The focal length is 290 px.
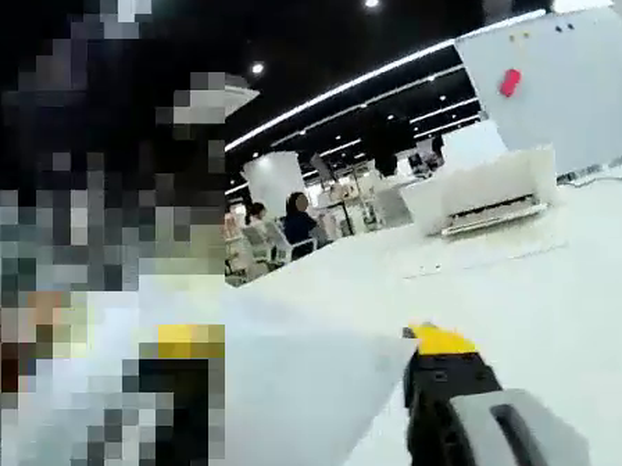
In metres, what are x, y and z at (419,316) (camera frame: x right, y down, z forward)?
(0.127, 0.102, 0.319)

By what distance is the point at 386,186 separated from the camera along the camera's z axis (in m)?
2.498

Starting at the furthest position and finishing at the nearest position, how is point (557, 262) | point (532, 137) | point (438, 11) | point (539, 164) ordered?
1. point (438, 11)
2. point (532, 137)
3. point (539, 164)
4. point (557, 262)

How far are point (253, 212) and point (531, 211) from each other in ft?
12.120

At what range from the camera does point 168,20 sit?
1.917 meters

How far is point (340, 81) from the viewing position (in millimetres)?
4044

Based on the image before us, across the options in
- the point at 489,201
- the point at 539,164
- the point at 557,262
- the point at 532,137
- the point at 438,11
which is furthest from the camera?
the point at 438,11

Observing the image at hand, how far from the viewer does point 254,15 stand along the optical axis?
2.277m

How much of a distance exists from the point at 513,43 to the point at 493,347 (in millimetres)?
1114

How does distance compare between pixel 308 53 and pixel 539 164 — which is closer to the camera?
pixel 539 164

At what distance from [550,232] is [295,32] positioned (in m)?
3.283

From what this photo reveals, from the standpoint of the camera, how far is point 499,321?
238mm

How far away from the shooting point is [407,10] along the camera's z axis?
2561 mm

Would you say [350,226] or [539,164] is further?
[350,226]

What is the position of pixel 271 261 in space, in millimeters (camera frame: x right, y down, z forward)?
(-514, 377, 3790)

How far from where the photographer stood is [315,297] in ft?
1.704

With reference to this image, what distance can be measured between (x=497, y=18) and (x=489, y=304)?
4.672 meters

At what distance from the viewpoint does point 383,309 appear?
0.376 meters

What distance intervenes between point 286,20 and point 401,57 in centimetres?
197.3

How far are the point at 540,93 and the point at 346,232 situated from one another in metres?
3.441

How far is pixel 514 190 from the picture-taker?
0.604 m

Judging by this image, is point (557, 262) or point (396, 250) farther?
point (396, 250)

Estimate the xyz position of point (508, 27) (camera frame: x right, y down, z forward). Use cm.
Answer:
(76.5, -75.0, 70.4)
